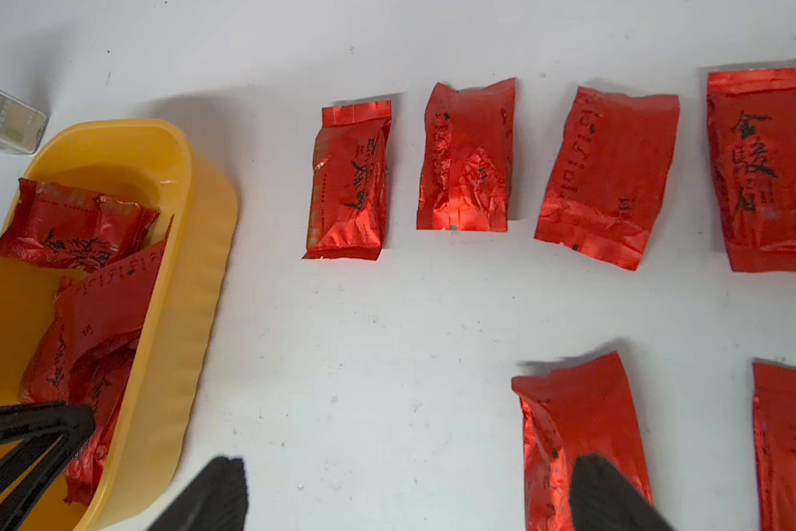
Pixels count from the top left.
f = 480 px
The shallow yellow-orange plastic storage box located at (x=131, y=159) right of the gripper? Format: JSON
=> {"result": false}
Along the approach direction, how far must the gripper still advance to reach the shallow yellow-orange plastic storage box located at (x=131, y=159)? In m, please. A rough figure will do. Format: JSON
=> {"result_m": 0.28}
